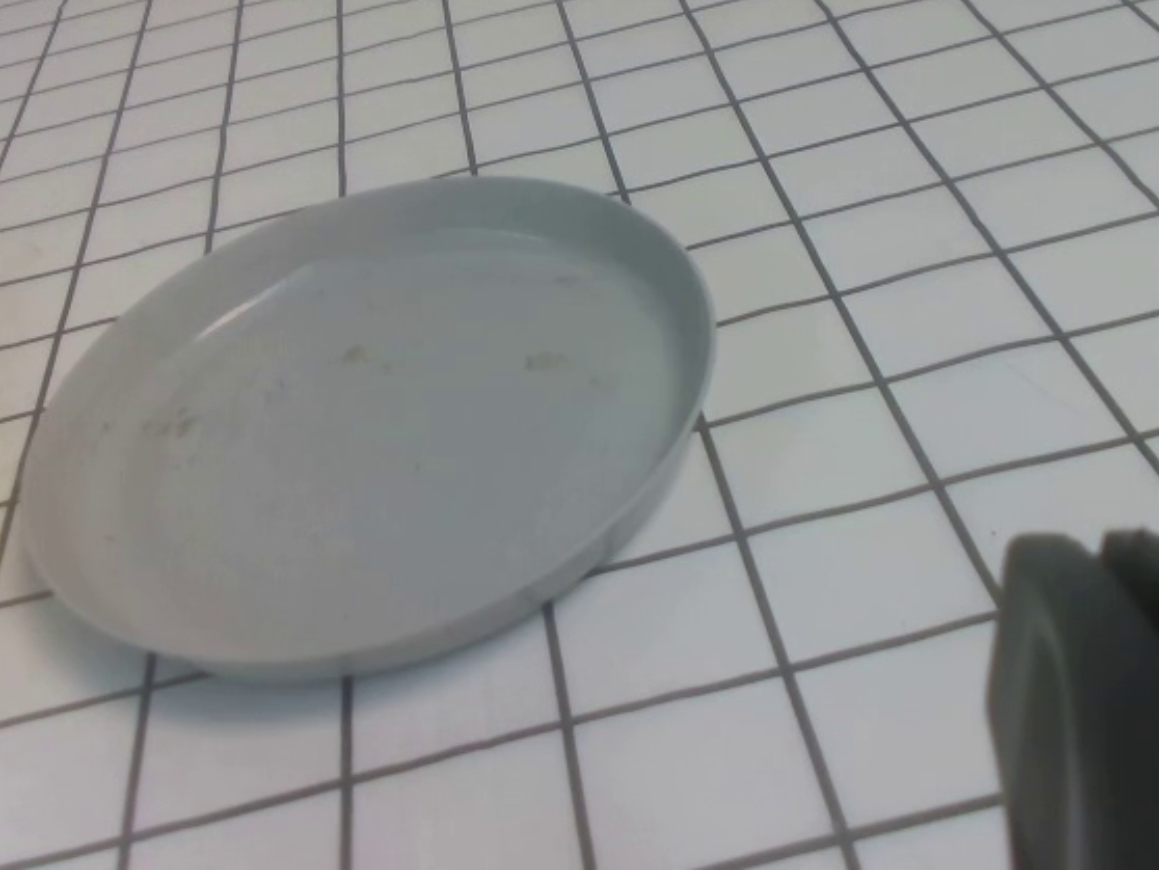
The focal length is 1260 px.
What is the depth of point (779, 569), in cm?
29.5
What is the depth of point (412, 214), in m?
0.414
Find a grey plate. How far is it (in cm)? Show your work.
Pixel: (368, 432)
Endpoints: (34, 558), (709, 305)
Size in pixels = √((709 - 34)² + (558 - 305)²) = 721 px
Real size ≈ 18.7 cm
Distance = focal length · real size / size in pixels = 1260 · 18.7 / 721 = 32.7 cm
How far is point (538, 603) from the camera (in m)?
0.292
